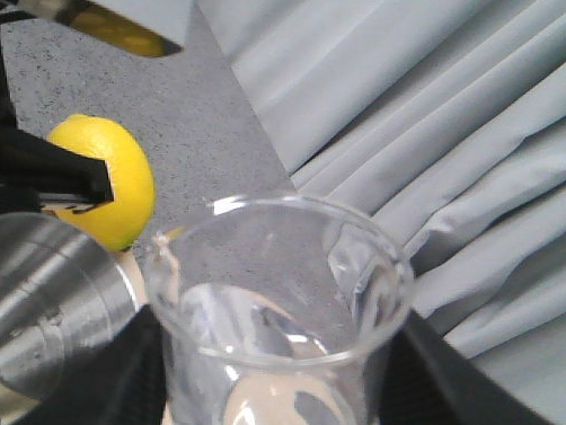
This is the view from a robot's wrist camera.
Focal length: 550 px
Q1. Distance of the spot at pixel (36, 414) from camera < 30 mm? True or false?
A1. false

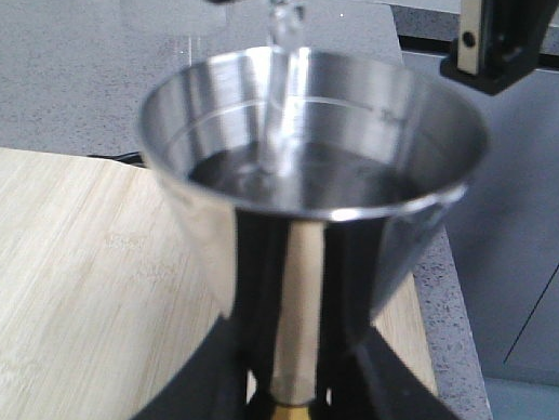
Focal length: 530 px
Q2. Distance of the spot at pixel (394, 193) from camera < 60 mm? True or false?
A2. false

